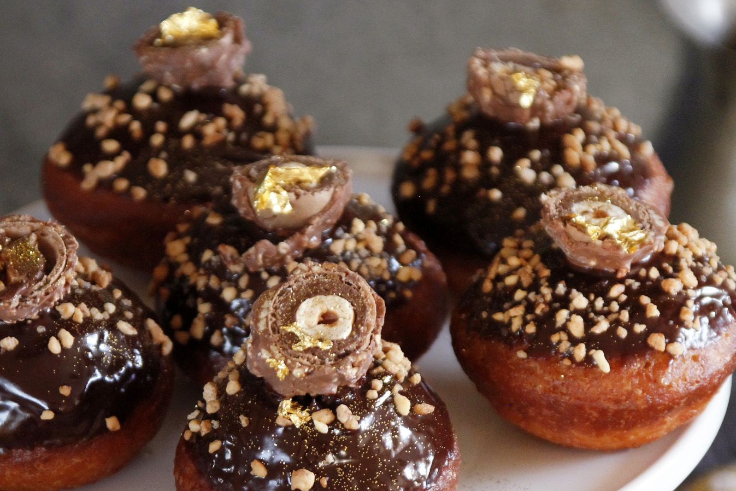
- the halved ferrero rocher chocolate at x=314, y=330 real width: 3.0 cm.
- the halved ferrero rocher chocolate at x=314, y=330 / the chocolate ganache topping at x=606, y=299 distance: 6.9 cm.
